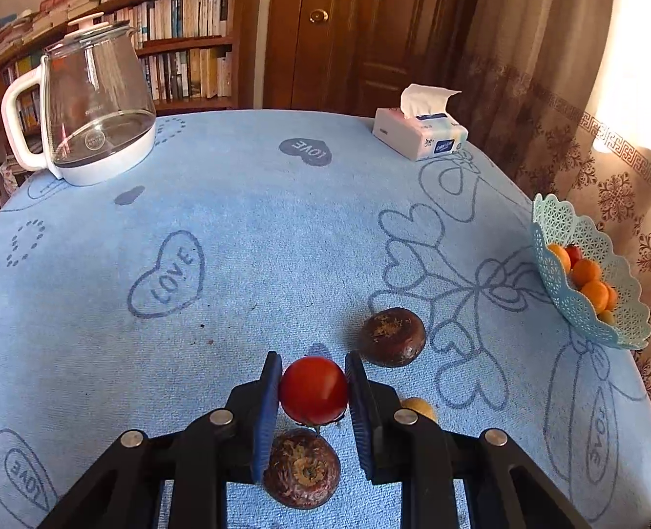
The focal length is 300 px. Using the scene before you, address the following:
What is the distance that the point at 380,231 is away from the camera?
26.7 centimetres

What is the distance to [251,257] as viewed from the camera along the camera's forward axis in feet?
0.739

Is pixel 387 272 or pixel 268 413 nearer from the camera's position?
pixel 268 413

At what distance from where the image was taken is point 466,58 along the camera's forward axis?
83.3 cm

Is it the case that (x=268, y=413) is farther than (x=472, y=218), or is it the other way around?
(x=472, y=218)

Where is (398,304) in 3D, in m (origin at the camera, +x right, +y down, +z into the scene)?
(0.054, 0.029, 0.216)

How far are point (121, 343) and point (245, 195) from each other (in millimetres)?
175

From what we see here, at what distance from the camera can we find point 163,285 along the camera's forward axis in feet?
0.640

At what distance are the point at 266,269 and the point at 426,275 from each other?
12.9cm

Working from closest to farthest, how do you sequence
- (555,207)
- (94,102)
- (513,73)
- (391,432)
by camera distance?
1. (391,432)
2. (94,102)
3. (555,207)
4. (513,73)

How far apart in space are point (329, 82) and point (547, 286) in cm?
122.5

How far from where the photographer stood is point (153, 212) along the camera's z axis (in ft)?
0.793

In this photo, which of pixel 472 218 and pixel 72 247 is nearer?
pixel 72 247

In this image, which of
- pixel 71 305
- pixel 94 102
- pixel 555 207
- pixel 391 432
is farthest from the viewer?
pixel 555 207

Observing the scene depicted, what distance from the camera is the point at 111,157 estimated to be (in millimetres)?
260

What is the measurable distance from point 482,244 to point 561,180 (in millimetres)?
644

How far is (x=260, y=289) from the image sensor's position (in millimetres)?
207

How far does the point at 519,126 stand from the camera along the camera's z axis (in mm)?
762

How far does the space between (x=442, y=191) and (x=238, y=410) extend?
33.6 cm

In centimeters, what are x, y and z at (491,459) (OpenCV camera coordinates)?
(4.1, 4.6, 5.3)

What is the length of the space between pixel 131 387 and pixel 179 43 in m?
1.207

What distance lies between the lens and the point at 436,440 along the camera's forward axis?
0.207 ft

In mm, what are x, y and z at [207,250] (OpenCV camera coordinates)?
(-92, -12, 223)
